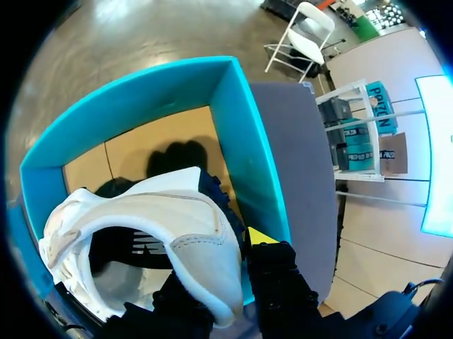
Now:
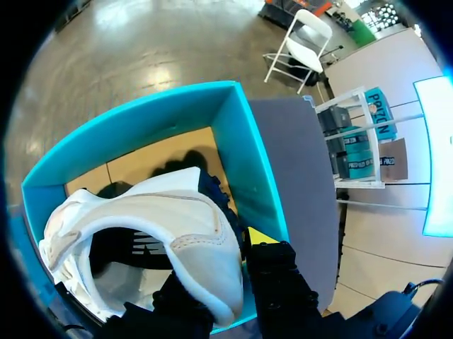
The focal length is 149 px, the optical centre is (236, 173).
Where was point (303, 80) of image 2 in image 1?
[304, 71]
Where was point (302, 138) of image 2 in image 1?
[301, 121]
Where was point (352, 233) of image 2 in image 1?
[350, 225]
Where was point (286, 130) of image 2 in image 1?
[284, 113]
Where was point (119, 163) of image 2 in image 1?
[117, 143]
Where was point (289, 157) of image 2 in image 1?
[287, 139]
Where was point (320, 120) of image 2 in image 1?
[320, 111]
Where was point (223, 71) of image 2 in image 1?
hidden
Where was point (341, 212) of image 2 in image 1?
[340, 205]
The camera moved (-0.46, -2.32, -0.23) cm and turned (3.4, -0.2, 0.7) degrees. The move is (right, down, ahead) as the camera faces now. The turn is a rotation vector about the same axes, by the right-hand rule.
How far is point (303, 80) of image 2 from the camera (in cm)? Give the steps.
Match in image 1: (304, 71)
Lens distortion: too large to triangulate
Depth by eye: about 125.7 cm
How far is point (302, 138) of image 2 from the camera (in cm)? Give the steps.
Match in image 1: (301, 121)
Lens distortion: too large to triangulate
Depth by eye: about 34.9 cm
